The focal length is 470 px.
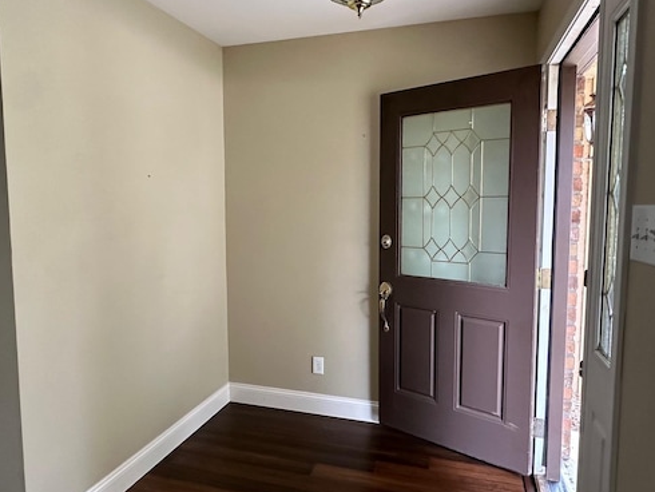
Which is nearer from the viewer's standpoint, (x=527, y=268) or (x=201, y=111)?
(x=527, y=268)

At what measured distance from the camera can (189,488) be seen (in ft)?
7.71

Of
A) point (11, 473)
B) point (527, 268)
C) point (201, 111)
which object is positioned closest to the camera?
point (11, 473)

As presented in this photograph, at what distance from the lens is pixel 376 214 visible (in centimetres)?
299

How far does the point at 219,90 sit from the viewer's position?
3158mm

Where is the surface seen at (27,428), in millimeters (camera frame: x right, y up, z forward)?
(-1170, -711, 1791)

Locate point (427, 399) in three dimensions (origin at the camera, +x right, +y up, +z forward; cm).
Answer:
(58, -90, 281)

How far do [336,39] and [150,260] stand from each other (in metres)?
1.76

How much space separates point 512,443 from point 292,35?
2.68 metres

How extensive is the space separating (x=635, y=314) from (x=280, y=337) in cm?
242

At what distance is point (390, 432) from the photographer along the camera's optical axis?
2966 mm

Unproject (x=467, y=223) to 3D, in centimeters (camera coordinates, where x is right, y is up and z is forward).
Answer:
(77, 12, 265)

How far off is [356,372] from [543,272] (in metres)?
1.34

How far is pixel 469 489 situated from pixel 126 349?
6.07 feet

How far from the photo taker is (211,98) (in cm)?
307

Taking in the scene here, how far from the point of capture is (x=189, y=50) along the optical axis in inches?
111

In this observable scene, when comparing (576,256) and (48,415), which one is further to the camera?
(576,256)

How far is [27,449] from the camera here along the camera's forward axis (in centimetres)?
179

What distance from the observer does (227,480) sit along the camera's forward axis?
2.42 metres

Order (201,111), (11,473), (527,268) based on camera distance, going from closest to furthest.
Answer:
1. (11,473)
2. (527,268)
3. (201,111)

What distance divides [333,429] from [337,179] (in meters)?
1.59

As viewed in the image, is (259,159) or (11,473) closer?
(11,473)

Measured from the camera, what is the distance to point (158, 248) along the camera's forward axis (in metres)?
2.58
